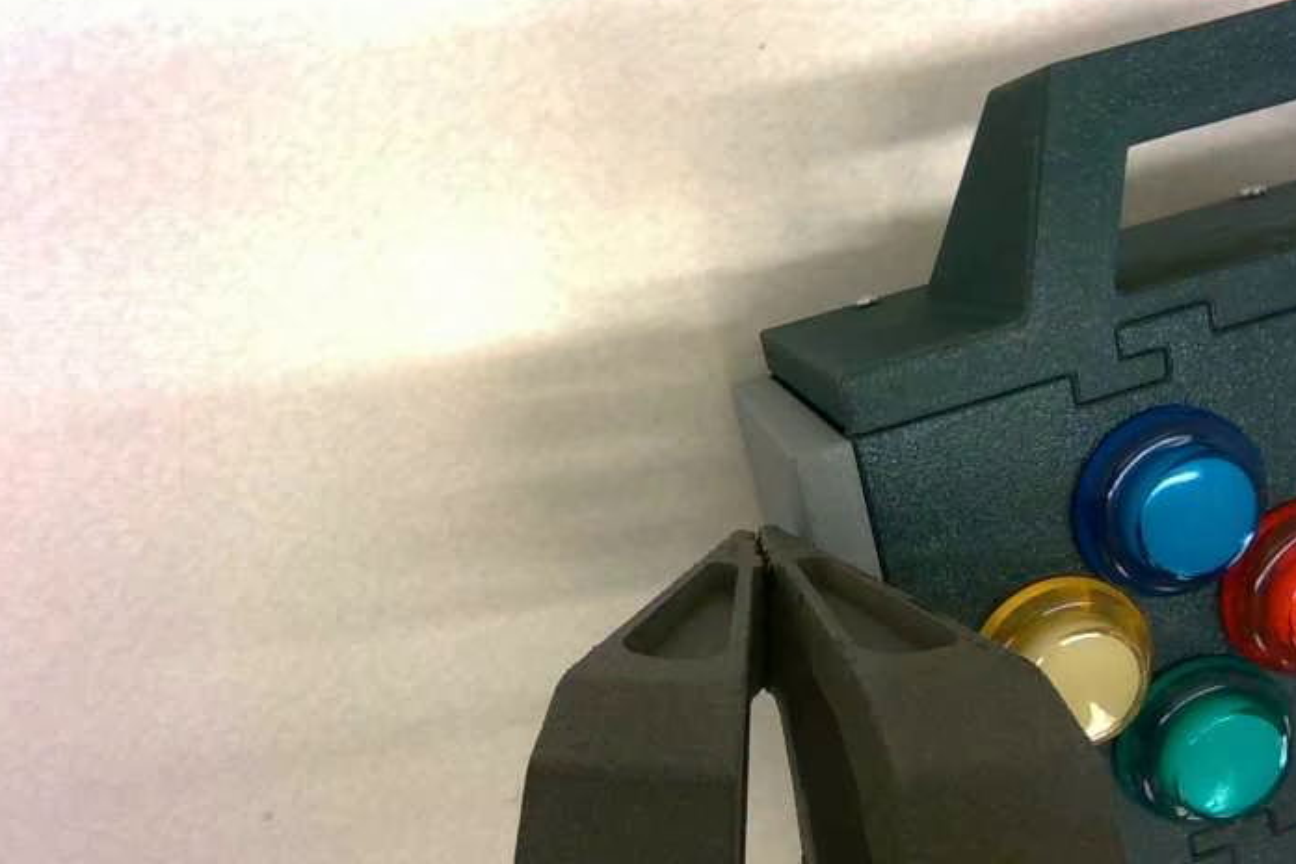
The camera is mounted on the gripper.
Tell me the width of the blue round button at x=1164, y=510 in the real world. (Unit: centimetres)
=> 2.7 centimetres
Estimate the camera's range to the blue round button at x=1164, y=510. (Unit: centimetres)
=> 12.4 centimetres
